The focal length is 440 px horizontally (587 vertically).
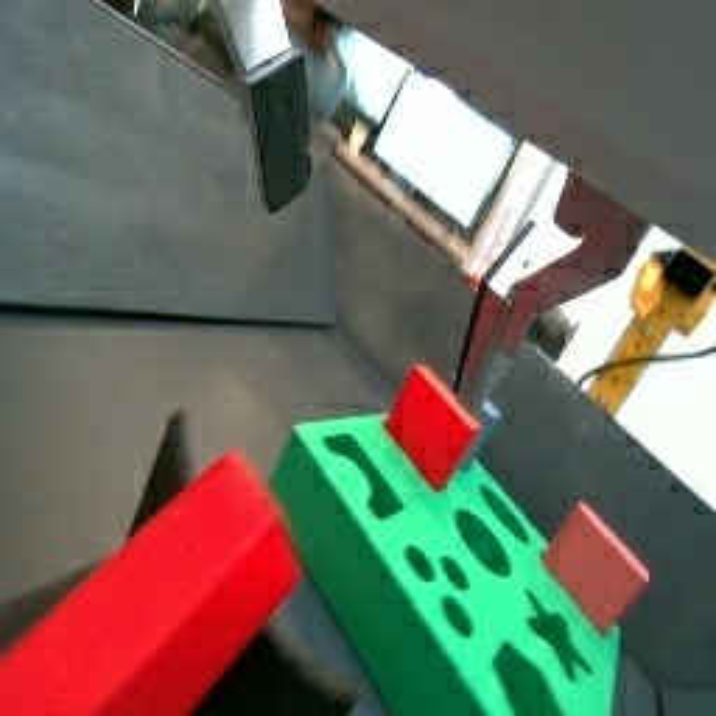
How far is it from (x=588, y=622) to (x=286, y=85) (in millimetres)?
383

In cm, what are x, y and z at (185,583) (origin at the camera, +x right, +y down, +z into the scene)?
(-5.1, 5.3, 13.5)

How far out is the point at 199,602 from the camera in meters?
0.134

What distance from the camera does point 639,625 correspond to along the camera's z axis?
0.466 meters

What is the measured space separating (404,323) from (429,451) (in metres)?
0.259

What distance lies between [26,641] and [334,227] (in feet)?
1.910

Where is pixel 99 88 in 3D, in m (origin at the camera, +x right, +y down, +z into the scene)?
(-0.211, -0.171, 0.364)

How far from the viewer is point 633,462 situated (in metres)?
0.485

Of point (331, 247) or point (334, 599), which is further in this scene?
point (331, 247)

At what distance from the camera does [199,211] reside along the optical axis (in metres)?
0.443

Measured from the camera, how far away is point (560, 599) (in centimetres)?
35.4

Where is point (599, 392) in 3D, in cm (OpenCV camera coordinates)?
(31.8, 3.4, 55.2)

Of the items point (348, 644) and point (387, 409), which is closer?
point (348, 644)

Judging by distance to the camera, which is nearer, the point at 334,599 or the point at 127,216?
the point at 334,599

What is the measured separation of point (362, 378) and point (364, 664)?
33.0 cm

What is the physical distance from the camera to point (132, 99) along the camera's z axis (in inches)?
15.40

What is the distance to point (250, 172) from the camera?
1.708 ft

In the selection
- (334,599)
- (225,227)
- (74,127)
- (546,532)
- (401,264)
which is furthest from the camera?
(401,264)

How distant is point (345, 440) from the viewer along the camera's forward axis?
1.119 ft

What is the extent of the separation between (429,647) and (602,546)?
0.651 feet

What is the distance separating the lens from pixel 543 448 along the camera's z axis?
20.55 inches

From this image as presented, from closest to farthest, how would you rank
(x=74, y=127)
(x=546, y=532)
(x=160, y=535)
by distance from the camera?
(x=160, y=535), (x=74, y=127), (x=546, y=532)

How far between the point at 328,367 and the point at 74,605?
415 millimetres
